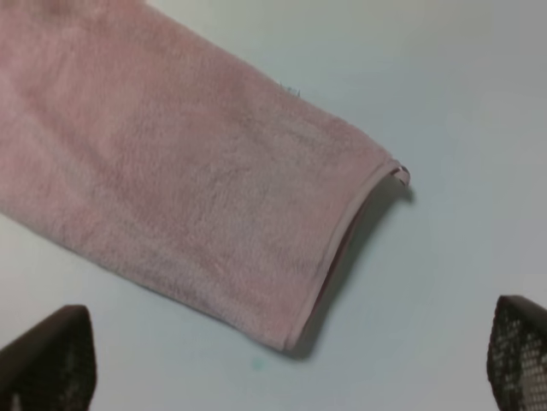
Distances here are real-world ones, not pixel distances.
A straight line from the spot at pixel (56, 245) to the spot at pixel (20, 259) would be 1.0in long.
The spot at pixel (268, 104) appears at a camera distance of 14.6in.
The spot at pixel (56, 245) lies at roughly 14.5in from the camera.
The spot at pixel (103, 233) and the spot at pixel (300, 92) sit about 6.9in from each other.
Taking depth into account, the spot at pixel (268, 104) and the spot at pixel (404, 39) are 4.9in apart.
